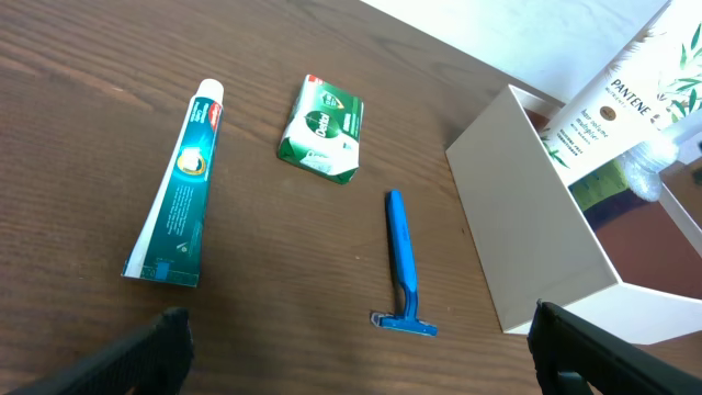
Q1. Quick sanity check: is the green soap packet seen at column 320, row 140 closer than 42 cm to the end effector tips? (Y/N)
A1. Y.

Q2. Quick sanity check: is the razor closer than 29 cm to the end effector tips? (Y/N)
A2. Y.

